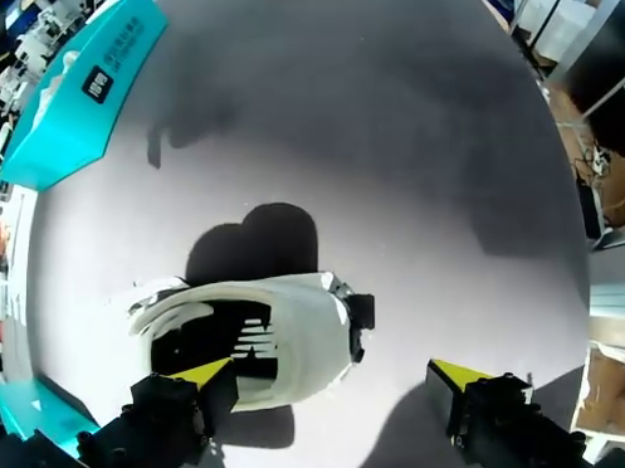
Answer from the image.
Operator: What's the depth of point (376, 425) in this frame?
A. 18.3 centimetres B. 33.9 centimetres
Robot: A.
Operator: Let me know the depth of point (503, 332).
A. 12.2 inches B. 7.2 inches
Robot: B.
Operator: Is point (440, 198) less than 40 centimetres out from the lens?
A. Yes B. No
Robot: A.
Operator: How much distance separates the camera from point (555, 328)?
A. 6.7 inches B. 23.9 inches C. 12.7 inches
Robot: A.
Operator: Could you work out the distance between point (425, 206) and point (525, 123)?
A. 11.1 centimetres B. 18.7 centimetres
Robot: B.
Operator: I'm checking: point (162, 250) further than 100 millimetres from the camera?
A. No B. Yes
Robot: B.
